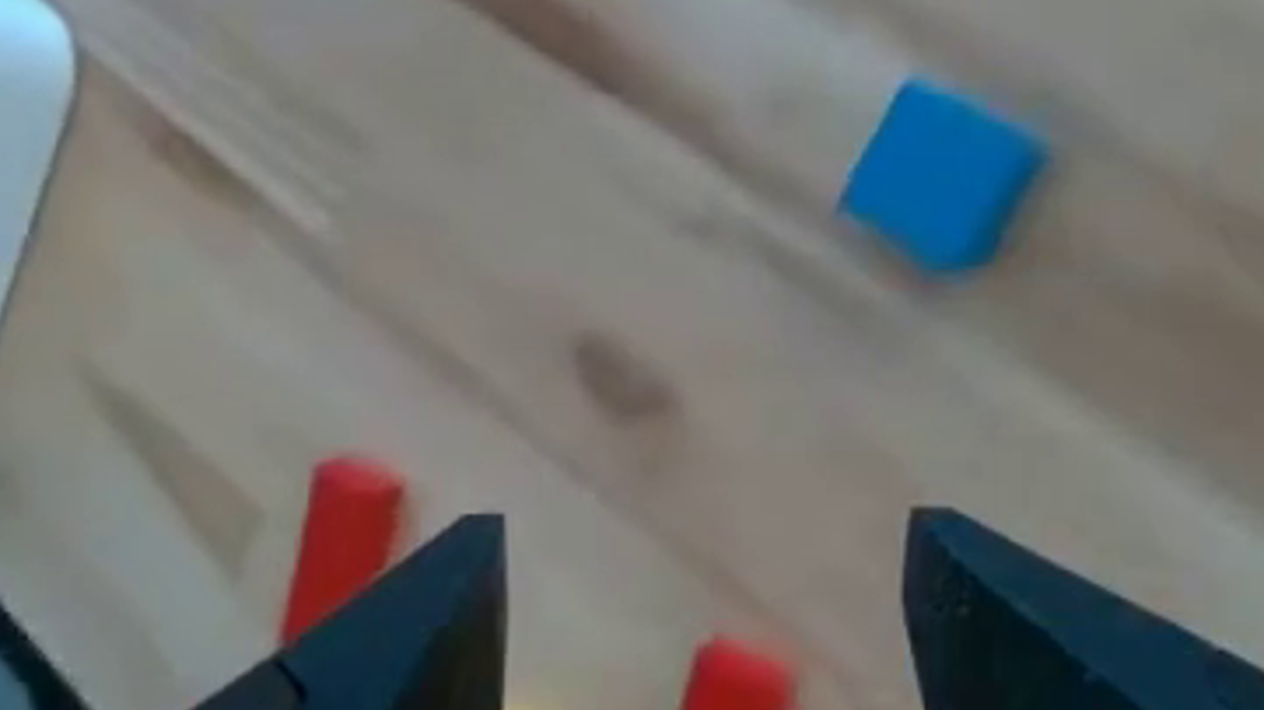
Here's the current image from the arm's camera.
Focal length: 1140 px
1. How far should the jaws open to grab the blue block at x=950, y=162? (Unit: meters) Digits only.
0.034
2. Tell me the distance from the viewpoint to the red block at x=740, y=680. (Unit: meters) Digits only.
0.294
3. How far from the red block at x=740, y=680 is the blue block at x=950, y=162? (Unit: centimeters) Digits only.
14.2
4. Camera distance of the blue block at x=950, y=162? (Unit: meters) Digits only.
0.237
